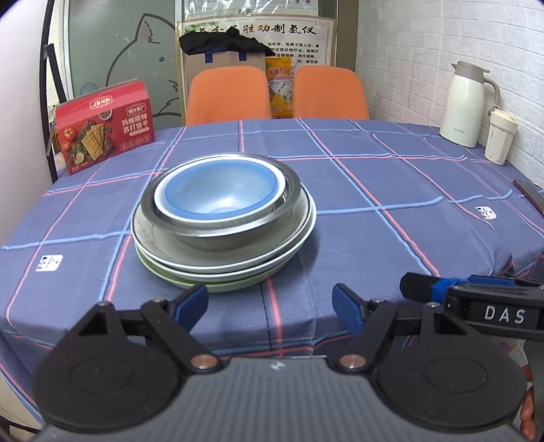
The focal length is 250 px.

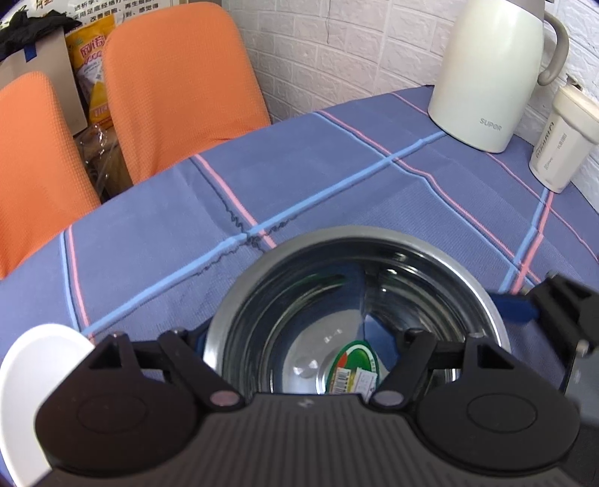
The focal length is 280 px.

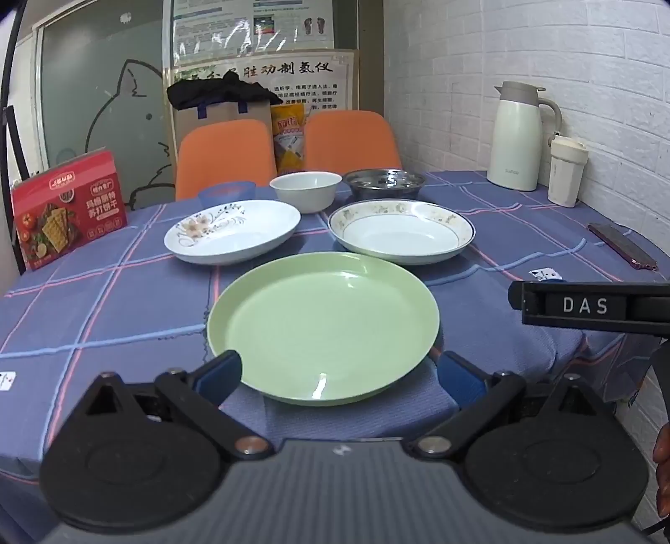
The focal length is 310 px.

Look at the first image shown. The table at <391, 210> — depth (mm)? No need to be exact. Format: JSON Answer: {"answer_mm": 302}
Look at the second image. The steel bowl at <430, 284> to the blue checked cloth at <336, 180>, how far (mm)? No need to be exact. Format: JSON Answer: {"answer_mm": 132}
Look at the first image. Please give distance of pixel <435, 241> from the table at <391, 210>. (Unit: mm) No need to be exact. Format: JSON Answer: {"answer_mm": 72}
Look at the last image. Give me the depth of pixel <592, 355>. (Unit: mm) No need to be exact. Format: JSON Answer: {"answer_mm": 218}
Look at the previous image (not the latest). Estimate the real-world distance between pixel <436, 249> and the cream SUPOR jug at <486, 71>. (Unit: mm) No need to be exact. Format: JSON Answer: {"answer_mm": 268}
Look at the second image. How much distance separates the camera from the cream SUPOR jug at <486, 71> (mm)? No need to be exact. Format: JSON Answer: {"answer_mm": 227}
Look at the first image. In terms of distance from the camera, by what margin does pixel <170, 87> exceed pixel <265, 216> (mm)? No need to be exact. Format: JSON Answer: {"answer_mm": 1128}
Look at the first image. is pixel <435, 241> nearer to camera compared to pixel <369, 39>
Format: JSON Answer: {"answer": true}
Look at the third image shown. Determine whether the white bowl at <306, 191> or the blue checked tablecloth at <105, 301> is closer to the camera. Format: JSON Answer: {"answer": "blue checked tablecloth"}
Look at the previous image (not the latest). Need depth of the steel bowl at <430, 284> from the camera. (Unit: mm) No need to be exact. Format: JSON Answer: {"answer_mm": 139}
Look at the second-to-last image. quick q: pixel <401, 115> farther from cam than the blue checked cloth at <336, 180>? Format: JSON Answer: {"answer": true}
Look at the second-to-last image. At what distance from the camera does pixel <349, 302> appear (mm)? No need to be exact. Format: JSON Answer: {"answer_mm": 150}
